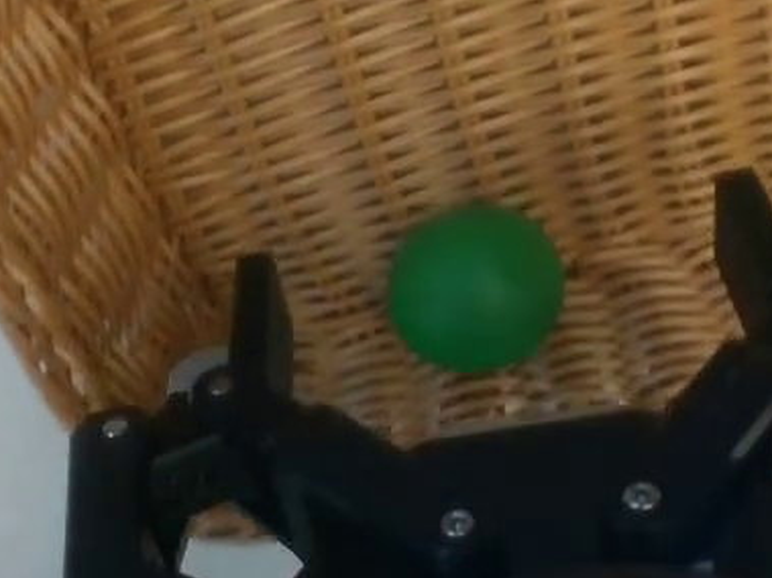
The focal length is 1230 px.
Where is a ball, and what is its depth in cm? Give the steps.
Pixel: (475, 287)
Opposite edges: (390, 275), (564, 300)
Size in pixels = √((564 − 390)² + (300 − 275)²) = 176 px
Physical size ≈ 4.4 cm
Depth = focal length × physical size ÷ size in pixels = 1230 × 4.4 ÷ 176 = 30.8 cm
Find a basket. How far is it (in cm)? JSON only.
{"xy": [78, 145], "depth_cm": 30.2}
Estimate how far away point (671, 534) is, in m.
0.131
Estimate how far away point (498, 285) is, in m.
0.303
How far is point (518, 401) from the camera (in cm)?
31.5
